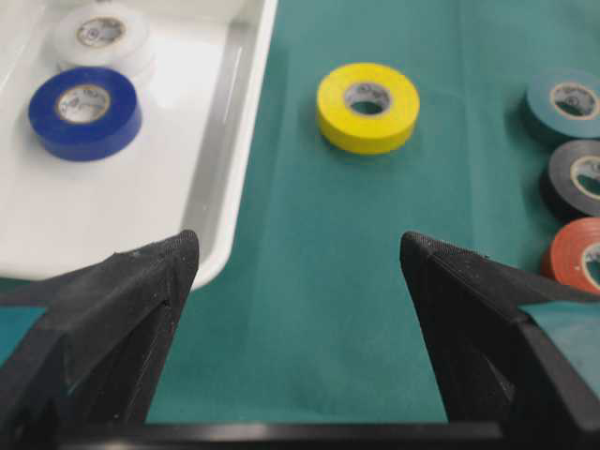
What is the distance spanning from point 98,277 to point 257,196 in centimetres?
29.2

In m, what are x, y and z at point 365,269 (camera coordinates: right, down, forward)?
(0.048, 0.032, 0.383)

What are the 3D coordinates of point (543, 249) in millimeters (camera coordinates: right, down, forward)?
(168, 20, 394)

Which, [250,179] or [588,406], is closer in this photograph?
[588,406]

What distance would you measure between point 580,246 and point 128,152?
1.017ft

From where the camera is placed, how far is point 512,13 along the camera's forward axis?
1.717ft

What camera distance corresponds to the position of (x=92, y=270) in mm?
125

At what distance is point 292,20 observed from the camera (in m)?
0.510

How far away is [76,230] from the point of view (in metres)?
0.391

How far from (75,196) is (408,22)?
1.018 ft

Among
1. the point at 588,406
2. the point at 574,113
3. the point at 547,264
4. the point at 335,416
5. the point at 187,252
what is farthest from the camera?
the point at 574,113

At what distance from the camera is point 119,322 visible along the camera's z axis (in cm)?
11.5

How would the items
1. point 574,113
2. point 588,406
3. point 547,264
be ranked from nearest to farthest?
1. point 588,406
2. point 547,264
3. point 574,113

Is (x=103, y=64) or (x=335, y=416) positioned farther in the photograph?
(x=103, y=64)

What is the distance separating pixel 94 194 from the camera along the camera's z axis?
1.333ft

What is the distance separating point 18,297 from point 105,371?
0.103 ft

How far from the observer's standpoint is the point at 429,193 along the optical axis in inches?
16.40

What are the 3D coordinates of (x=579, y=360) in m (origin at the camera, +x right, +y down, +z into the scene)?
(0.043, 0.021, 0.087)

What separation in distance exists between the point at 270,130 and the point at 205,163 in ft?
0.184

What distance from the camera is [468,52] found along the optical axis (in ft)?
1.623

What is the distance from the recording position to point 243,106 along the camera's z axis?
403 mm

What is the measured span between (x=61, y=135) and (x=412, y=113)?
0.247 m

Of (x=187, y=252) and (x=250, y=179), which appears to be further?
(x=250, y=179)
